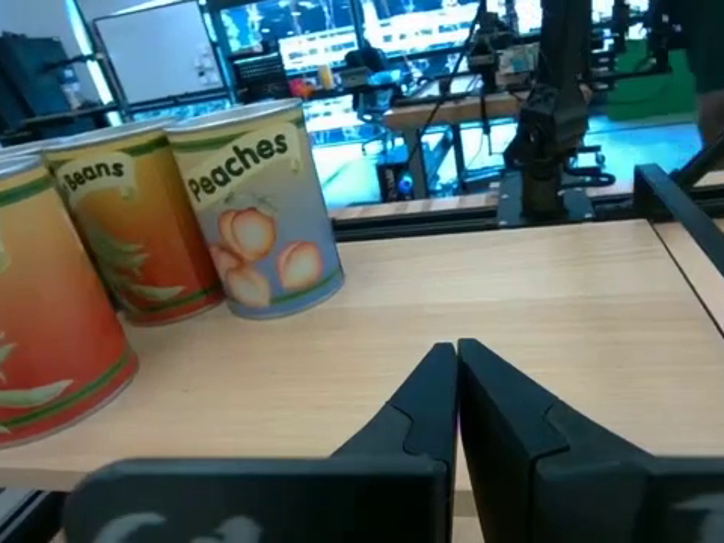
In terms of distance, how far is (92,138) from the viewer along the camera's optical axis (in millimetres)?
253

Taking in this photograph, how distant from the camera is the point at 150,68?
4404 millimetres

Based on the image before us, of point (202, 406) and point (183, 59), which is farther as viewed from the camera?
point (183, 59)

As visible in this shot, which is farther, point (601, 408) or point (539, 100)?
point (539, 100)

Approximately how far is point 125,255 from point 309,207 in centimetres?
9.8

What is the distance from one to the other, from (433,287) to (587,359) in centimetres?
9.4

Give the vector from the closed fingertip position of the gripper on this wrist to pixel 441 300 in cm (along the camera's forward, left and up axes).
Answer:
(13.2, -1.9, 0.6)

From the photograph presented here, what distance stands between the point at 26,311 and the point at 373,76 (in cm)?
376.8

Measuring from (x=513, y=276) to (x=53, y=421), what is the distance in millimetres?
212

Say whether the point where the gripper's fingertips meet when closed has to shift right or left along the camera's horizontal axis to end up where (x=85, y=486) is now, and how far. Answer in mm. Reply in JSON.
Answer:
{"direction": "left", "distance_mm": 41}

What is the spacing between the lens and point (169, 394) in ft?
0.711

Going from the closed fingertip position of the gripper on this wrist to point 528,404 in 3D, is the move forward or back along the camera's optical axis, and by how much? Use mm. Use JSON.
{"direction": "back", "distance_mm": 37}

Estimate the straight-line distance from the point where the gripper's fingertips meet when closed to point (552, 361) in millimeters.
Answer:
91

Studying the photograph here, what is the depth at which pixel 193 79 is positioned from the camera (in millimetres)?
4405

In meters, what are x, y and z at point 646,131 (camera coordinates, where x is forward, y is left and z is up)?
(3.556, -2.186, 1.075)

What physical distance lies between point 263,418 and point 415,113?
1.748 metres

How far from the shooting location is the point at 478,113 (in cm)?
176.0

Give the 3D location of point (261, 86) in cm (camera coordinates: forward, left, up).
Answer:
(395.4, 78.2, 146.1)

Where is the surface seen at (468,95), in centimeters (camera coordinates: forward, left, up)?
(178.4, -39.7, 65.1)

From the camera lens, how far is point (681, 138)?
329.0 cm

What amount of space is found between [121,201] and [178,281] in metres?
0.049

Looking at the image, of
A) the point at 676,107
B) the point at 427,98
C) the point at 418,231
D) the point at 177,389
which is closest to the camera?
the point at 177,389

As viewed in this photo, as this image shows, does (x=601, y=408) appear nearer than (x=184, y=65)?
Yes

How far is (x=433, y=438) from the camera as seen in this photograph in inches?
2.45

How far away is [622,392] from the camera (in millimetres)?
157

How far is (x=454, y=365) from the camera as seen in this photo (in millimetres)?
89

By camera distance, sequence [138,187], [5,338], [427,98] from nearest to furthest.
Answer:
1. [5,338]
2. [138,187]
3. [427,98]
